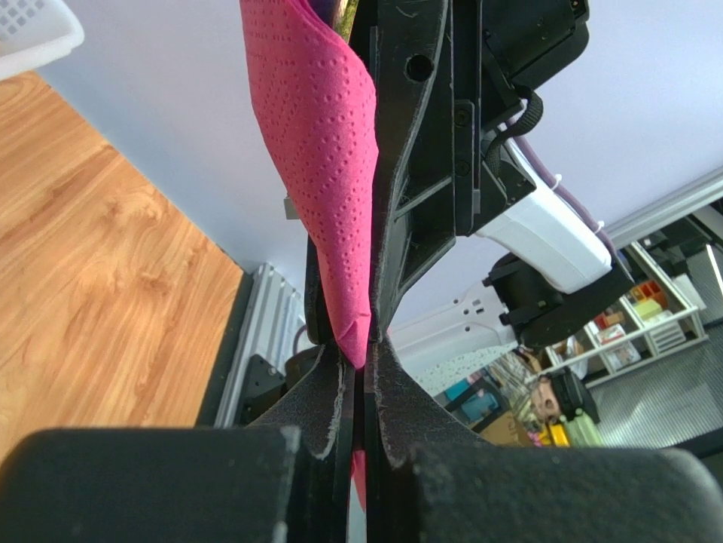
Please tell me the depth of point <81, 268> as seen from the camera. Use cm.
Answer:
around 51.5 centimeters
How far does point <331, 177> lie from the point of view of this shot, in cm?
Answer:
around 10.1 centimeters
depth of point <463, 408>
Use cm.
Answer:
around 232.3 centimeters
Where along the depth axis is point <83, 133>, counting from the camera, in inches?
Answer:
around 24.5 inches
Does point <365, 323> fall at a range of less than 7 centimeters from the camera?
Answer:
no
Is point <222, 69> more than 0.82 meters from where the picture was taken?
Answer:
no
